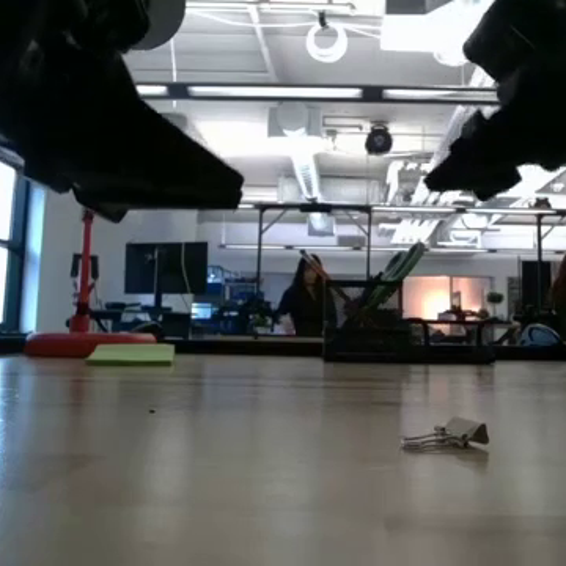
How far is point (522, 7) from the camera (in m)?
0.328
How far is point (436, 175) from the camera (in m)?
0.346
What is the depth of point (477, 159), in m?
0.318
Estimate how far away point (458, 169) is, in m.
0.318
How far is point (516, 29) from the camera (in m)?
0.337
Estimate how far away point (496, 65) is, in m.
0.370
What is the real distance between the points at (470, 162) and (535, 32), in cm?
10.3
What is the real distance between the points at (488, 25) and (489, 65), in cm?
3.1
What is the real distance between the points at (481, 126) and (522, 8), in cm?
8.5
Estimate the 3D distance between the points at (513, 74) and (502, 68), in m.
0.055
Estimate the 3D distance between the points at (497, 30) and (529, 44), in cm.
2.4
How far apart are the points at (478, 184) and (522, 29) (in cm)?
10.3
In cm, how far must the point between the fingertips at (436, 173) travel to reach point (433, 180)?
1.1
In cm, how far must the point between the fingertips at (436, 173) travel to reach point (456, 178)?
2.3
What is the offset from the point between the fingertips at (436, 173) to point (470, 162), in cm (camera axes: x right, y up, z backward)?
1.9, 0.4, 1.5
